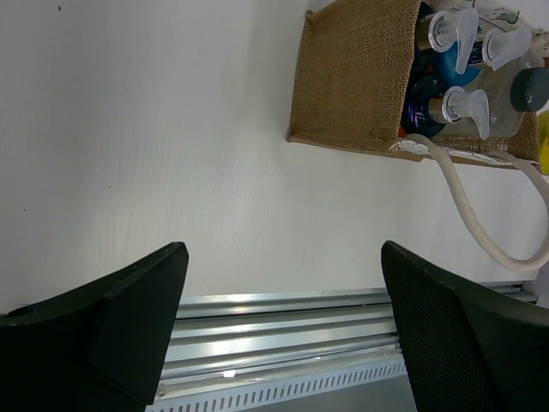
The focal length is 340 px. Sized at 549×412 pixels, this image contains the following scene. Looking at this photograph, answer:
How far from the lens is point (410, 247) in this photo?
0.519 meters

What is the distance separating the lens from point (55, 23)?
26.8 cm

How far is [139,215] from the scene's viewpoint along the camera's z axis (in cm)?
33.2

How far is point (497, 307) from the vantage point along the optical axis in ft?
0.250

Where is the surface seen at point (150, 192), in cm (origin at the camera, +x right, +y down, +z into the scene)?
(-12.7, -1.4, 33.1)

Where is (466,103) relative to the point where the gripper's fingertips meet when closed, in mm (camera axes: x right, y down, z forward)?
(137, -95, 95)

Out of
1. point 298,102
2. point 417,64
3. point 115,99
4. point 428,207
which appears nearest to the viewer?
point 417,64

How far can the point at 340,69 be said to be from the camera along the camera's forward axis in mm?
303

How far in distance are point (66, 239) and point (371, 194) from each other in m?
0.360

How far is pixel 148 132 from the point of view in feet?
1.042

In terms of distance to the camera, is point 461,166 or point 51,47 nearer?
point 51,47

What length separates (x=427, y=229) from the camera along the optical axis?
20.72 inches

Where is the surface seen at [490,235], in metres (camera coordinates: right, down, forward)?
(0.386, 0.053, 0.606)

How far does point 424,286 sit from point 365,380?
526 mm

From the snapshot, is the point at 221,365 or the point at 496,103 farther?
the point at 221,365

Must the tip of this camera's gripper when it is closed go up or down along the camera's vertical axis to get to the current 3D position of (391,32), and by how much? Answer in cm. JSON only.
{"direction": "up", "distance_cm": 14.9}

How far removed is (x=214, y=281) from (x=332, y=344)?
22.2 cm

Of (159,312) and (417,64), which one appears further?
(417,64)

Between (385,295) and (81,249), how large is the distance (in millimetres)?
423

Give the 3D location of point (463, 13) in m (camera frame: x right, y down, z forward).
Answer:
(0.123, -0.128, 0.220)

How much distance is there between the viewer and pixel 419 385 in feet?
0.352

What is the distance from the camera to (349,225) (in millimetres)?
454

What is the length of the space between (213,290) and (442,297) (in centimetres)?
32.8

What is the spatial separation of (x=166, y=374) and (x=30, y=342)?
0.377m

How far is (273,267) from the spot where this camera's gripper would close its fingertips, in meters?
0.272

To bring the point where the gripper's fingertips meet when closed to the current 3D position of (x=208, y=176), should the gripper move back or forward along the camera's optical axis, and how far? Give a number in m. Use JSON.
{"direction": "forward", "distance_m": 0.204}

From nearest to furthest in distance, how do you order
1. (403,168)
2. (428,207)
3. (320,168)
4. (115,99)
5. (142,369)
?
1. (142,369)
2. (115,99)
3. (320,168)
4. (403,168)
5. (428,207)
